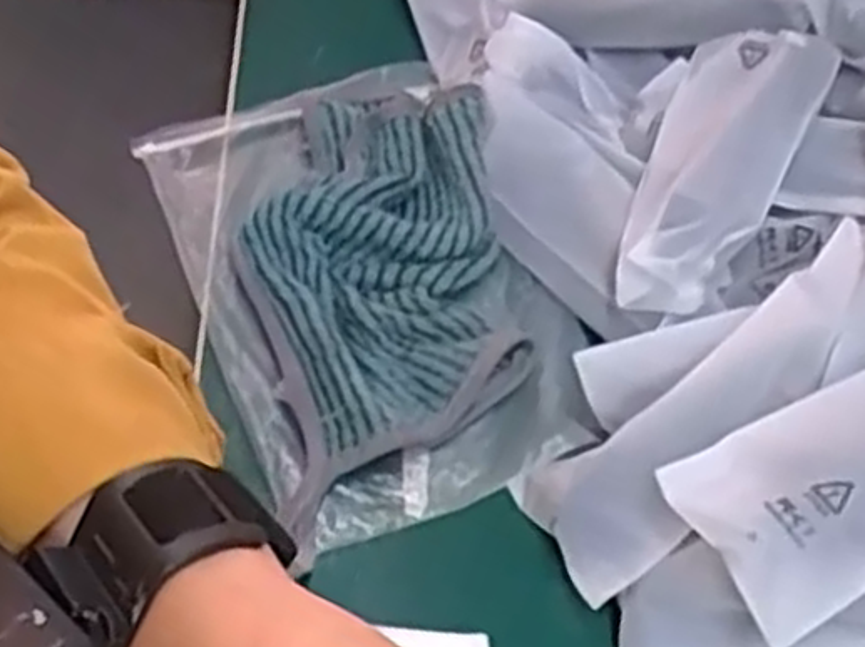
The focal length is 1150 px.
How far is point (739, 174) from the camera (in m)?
0.441
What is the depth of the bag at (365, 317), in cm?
46.7
